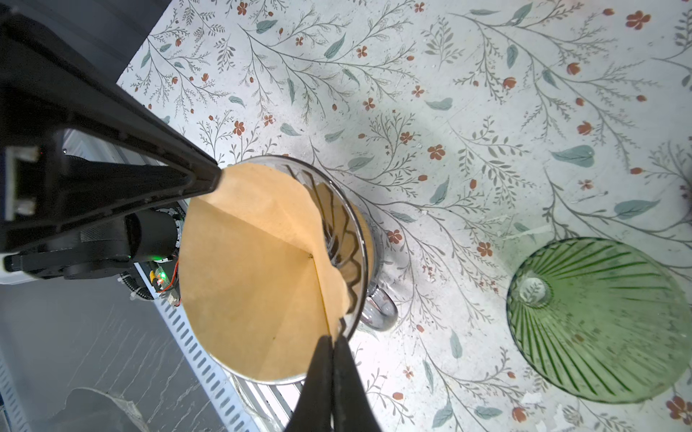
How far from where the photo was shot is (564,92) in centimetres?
23.3

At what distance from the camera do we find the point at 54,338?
40.5cm

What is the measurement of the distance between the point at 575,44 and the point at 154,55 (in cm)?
54.7

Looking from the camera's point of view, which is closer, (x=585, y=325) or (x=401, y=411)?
(x=585, y=325)

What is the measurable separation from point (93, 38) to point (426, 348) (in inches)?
24.69

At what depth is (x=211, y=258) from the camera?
142 mm

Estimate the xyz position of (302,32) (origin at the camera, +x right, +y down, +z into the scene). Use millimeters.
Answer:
(-41, -218, 316)

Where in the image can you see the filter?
(254,280)

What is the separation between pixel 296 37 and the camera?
0.318 m

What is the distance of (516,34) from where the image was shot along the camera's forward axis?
0.247 m

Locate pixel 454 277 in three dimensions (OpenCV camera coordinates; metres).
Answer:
(0.124, 0.064, 0.248)

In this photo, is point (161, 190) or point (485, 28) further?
point (485, 28)

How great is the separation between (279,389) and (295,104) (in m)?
0.330

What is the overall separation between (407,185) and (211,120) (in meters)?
0.284

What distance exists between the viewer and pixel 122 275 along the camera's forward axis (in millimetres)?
364

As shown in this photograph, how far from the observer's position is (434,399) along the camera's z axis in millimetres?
246

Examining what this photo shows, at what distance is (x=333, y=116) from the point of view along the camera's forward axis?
29.7 centimetres

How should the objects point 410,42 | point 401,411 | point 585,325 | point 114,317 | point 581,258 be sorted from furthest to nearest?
point 114,317, point 410,42, point 401,411, point 585,325, point 581,258
